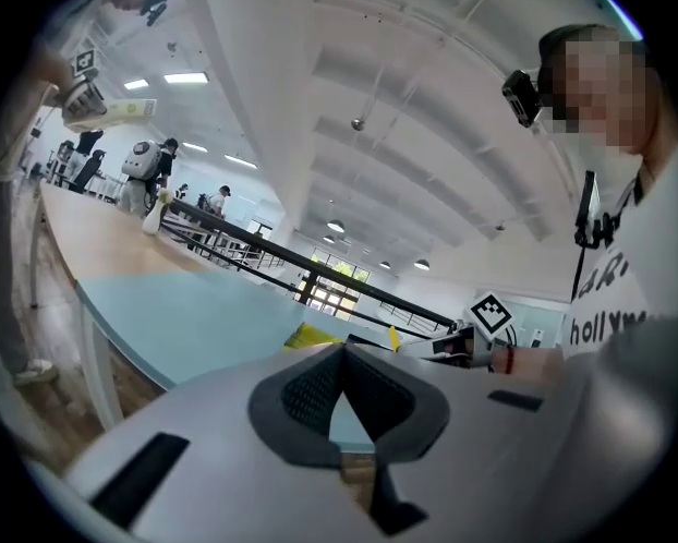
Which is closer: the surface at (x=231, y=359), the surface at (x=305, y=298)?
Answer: Looking at the surface at (x=231, y=359) and the surface at (x=305, y=298), what sits nearer the lens is the surface at (x=231, y=359).
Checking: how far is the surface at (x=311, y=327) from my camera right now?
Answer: Seen from the camera, the surface at (x=311, y=327) lies at a depth of 0.57 m.
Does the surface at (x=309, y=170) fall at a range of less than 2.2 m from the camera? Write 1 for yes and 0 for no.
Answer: 0
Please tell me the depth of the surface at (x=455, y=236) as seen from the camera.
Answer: The surface at (x=455, y=236) is at a depth of 4.75 m.
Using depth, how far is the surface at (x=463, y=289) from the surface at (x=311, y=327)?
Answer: The Euclidean distance from the surface at (x=463, y=289) to the surface at (x=311, y=327) measures 6.02 m.
